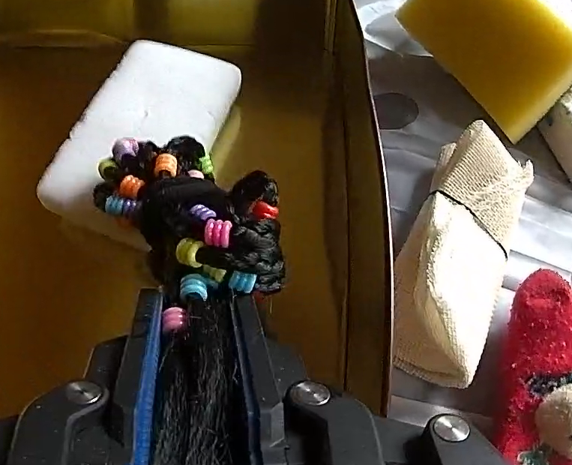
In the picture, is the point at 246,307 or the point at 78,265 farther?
the point at 78,265

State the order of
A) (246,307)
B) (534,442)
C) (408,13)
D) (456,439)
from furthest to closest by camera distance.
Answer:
(408,13), (534,442), (246,307), (456,439)

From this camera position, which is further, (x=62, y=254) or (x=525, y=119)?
(x=525, y=119)

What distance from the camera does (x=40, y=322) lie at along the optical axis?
16.4 cm

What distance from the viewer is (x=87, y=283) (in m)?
0.17

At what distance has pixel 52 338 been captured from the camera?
6.35 inches

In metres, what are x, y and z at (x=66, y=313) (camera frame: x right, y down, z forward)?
(-0.086, 0.034, 0.167)

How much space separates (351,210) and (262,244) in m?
0.06

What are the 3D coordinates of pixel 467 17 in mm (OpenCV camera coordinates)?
(103, -110, 217)

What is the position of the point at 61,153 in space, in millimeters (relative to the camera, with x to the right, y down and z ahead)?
(-94, -33, 176)

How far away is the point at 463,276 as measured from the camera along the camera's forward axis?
150mm

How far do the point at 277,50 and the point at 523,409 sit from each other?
0.700ft

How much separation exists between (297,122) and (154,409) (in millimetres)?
162

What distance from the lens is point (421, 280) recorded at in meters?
0.14

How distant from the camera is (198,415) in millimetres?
90

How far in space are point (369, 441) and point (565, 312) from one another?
0.393 ft

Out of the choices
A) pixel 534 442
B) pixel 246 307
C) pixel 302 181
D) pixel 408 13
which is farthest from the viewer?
pixel 408 13

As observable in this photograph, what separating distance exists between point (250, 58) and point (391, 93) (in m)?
0.08

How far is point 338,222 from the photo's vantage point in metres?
0.19

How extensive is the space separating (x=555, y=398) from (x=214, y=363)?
0.404 ft

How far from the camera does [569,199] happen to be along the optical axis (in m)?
0.22

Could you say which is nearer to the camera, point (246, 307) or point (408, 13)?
point (246, 307)

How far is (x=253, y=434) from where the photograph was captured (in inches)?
2.99
